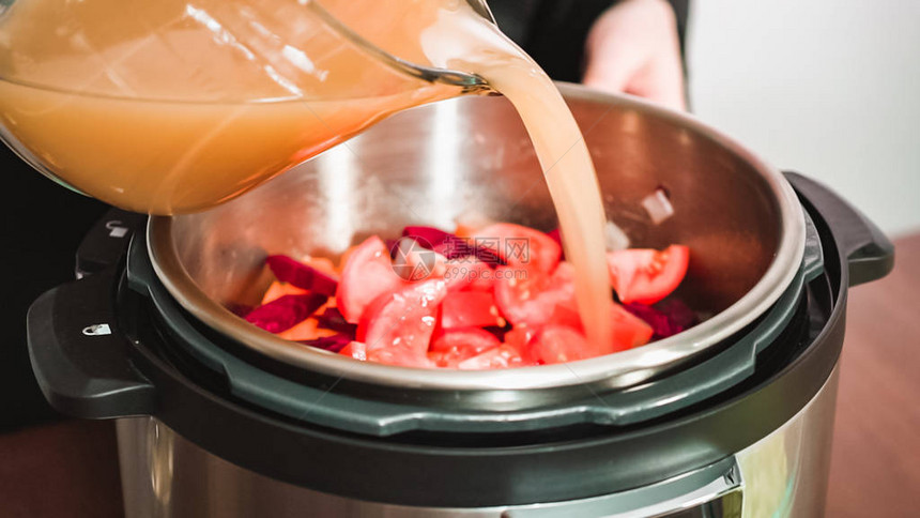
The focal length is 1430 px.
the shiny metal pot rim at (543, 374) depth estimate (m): 0.419
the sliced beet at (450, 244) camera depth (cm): 60.1
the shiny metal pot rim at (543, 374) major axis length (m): 0.183
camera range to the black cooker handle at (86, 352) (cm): 45.3
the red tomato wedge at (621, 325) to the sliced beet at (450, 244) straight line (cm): 9.0
